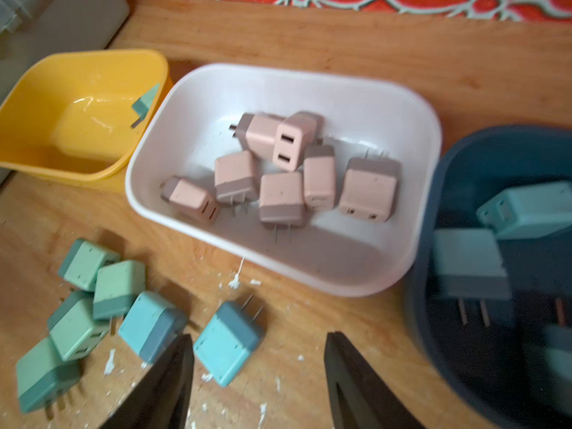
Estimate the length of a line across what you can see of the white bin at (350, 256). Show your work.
Actual span: about 16.1 cm
Edge pixels: (259, 264), (305, 72)
Span in the image = sqrt((305 - 259)^2 + (264 - 72)^2) = 197 px
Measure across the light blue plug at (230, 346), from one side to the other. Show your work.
Actual span: about 4.0 cm
Edge pixels: (205, 327), (247, 359)
Span in the image = sqrt((247 - 205)^2 + (359 - 327)^2) = 53 px
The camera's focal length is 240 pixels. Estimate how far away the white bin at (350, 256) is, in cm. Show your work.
Depth = focal length * actual span / span in the image = 240 * 16.1 / 197 = 19.6 cm
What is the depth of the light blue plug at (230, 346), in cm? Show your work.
Depth = focal length * actual span / span in the image = 240 * 4.0 / 53 = 18.1 cm
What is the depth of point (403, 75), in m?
0.27
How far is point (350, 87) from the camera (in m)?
0.20
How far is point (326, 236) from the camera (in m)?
0.23
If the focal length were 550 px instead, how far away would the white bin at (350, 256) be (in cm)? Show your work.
Depth = focal length * actual span / span in the image = 550 * 16.1 / 197 = 44.9 cm
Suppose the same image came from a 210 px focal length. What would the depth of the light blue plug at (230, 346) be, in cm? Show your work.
Depth = focal length * actual span / span in the image = 210 * 4.0 / 53 = 15.8 cm
